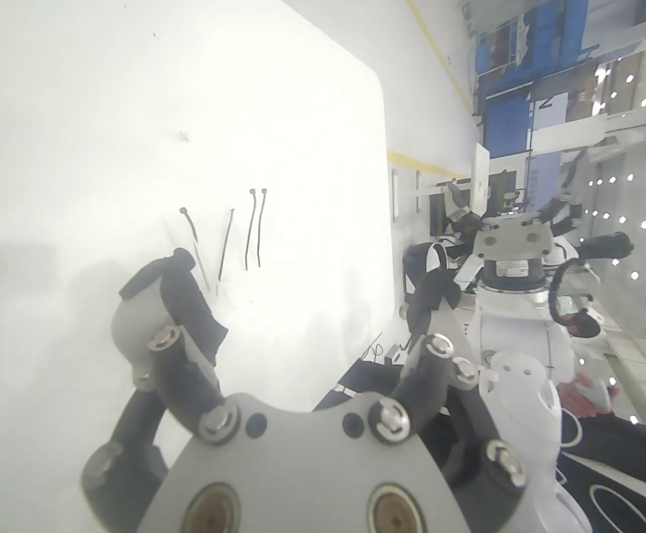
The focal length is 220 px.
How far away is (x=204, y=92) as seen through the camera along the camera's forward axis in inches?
9.18

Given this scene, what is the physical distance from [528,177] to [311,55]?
5842 millimetres

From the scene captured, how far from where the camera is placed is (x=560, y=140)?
13.058 ft

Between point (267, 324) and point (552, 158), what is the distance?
241.83 inches

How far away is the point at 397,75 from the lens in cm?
200.4

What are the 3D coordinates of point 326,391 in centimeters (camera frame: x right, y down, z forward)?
(2.9, 23.0, 40.9)

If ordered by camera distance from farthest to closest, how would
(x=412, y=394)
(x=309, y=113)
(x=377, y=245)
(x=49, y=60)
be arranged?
1. (x=377, y=245)
2. (x=309, y=113)
3. (x=49, y=60)
4. (x=412, y=394)

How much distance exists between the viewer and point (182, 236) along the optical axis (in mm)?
221

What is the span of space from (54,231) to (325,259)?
31.5 centimetres

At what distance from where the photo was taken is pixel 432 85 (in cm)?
265.3

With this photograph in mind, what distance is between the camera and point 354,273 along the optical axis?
474 millimetres

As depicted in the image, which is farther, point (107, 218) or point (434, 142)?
point (434, 142)

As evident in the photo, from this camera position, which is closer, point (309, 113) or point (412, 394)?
point (412, 394)

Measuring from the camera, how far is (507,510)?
5.4 cm

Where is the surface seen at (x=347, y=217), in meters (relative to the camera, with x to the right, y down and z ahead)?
(0.074, -0.094, 0.446)

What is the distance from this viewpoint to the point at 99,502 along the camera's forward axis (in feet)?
0.188

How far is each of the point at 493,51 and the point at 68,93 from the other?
590.0 centimetres

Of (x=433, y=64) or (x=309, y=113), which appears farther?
(x=433, y=64)

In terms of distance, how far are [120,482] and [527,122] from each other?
6.073 m

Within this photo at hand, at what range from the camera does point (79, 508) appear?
0.172 m

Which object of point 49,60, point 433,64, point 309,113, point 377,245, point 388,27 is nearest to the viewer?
point 49,60

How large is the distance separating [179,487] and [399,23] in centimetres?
300.0

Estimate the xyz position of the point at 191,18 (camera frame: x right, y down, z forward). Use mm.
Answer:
(-117, -242, 221)
